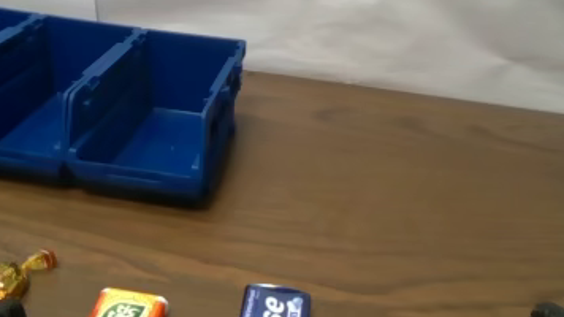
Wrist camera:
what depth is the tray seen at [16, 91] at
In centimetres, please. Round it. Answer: 45 centimetres.
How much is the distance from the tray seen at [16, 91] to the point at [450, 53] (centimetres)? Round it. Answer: 45 centimetres.
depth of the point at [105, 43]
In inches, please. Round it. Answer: 19 inches.
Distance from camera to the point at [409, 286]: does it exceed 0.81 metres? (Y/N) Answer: N.
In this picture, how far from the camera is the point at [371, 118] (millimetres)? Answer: 552 millimetres.
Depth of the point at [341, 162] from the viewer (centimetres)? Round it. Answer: 47 centimetres.
